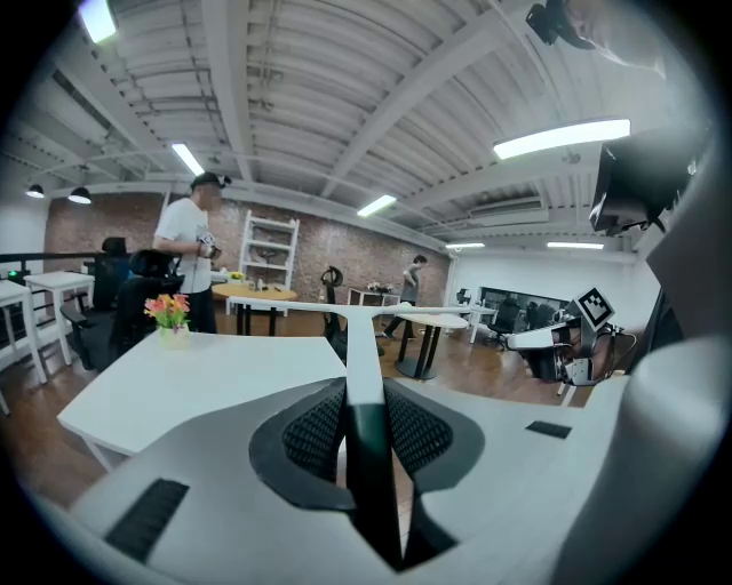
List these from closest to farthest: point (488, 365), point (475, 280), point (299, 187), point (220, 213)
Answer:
point (488, 365), point (220, 213), point (299, 187), point (475, 280)

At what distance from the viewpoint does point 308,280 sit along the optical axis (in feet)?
13.45

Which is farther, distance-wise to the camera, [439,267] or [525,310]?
[439,267]

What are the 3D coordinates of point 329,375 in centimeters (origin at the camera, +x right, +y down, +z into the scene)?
(-12.2, 29.2, 55.3)

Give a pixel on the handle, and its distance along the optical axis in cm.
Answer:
[367, 389], 10.4 cm

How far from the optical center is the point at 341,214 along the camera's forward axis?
4.20 m

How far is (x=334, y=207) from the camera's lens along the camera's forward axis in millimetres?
3901

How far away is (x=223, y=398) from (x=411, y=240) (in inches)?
226.20

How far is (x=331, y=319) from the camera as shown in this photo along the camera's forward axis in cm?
147.8

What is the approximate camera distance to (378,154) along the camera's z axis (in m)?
2.31

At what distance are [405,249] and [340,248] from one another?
7.257 ft

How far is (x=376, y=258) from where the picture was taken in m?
4.94

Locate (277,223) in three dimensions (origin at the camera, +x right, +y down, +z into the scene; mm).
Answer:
(-1711, -1314, 3019)

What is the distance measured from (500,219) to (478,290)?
9.989 feet

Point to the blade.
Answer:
(376, 311)

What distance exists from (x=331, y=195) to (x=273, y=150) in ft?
5.77

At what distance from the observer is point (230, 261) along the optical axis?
312.9cm

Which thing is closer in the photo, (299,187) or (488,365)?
(488,365)

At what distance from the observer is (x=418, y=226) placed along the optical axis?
17.031 feet
